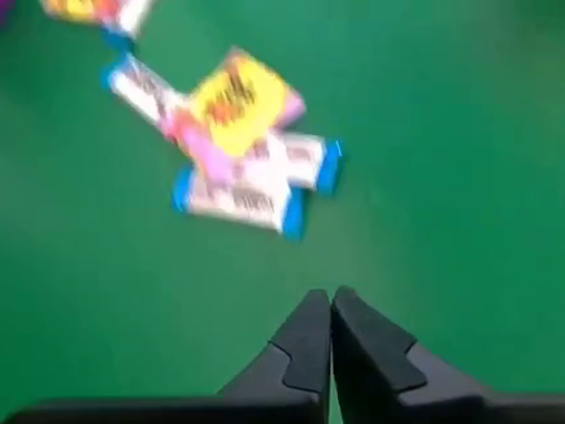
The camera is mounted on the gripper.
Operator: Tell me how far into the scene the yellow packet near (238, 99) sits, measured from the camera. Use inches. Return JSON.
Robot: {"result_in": 11.6}
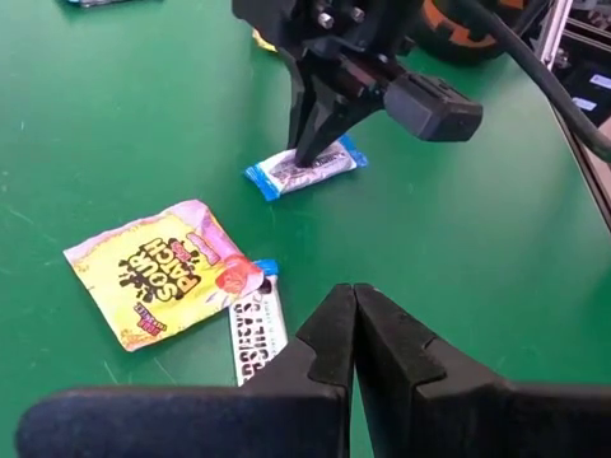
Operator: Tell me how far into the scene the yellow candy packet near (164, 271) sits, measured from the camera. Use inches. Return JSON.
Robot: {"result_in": 8.6}
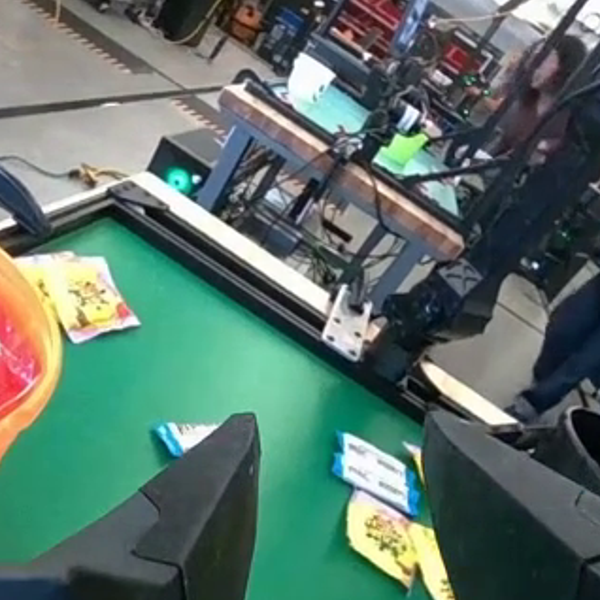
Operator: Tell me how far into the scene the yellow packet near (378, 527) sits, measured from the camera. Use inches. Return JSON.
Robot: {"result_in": 20.1}
